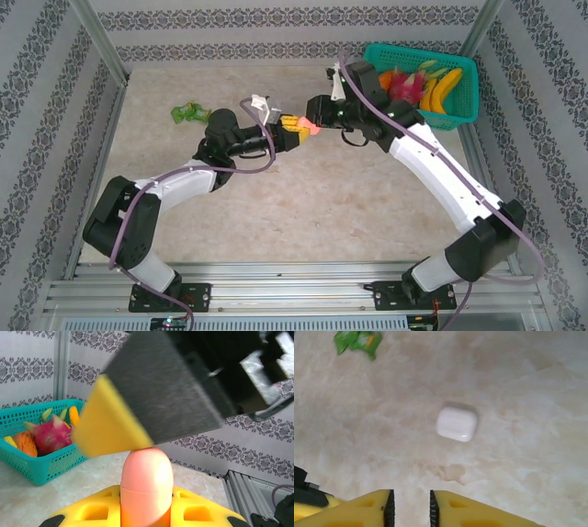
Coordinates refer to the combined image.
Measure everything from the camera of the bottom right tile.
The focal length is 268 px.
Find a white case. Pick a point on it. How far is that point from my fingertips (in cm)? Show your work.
Where the fingertips would meet: pixel (413, 503), depth ~ 9.3 cm
White case: pixel (457, 422), depth ~ 37.6 cm
Ahead = object depth - fingertip depth = 37.6 - 9.3 = 28.3 cm
Right of the fingertips ~ 6.5 cm
Down from the fingertips ~ -0.6 cm
Distance = sqrt(ahead**2 + right**2 + down**2) = sqrt(28.3**2 + 6.5**2 + (-0.6)**2) = 29.0 cm
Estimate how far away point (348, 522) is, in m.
0.070
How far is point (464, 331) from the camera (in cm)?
43.9
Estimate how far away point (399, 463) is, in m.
0.427
